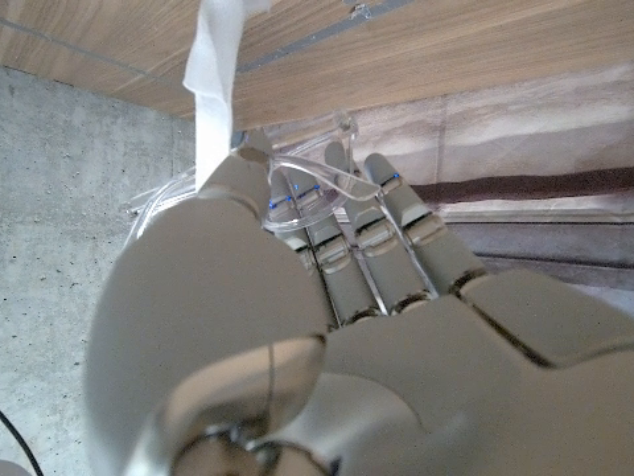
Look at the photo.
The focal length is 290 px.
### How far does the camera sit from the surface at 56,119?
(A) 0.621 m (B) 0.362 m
(A)

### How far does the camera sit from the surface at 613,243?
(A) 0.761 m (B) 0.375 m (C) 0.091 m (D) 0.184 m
(B)

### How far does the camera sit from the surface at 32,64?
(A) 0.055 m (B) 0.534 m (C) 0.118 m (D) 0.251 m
(B)

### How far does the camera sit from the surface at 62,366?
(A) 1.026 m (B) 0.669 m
(B)

